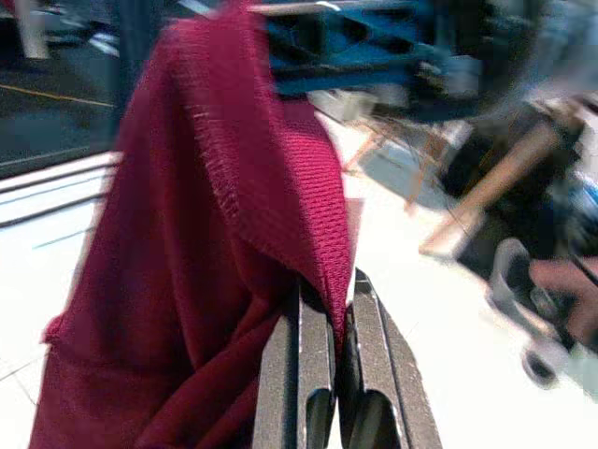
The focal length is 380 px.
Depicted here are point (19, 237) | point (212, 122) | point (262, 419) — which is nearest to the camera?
point (262, 419)

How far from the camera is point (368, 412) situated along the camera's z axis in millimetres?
67

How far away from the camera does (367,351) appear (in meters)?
0.072

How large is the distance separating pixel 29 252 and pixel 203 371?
1039 millimetres

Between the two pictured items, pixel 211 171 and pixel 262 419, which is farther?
pixel 211 171

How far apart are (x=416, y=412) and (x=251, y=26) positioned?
0.284ft

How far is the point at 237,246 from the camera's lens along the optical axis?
0.097 m

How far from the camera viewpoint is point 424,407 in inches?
2.57

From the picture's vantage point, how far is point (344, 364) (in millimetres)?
75

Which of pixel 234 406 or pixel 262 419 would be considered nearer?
pixel 262 419

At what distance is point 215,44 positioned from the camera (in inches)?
3.49

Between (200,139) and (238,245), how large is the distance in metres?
0.027

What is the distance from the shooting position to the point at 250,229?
0.281ft

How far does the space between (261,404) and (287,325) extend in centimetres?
1.6

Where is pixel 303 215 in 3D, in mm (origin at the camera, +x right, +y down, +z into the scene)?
(0, -1, 79)

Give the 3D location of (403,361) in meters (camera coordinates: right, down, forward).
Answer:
(0.019, 0.026, 0.072)

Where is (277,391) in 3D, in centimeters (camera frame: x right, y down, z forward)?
(-0.4, 2.9, 6.6)

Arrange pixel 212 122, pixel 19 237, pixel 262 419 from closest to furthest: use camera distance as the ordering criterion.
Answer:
1. pixel 262 419
2. pixel 212 122
3. pixel 19 237

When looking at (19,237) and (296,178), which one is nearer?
(296,178)

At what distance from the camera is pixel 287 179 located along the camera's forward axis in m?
0.081

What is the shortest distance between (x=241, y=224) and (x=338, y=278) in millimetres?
25

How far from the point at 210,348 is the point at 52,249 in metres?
1.015

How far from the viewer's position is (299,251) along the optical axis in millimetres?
80
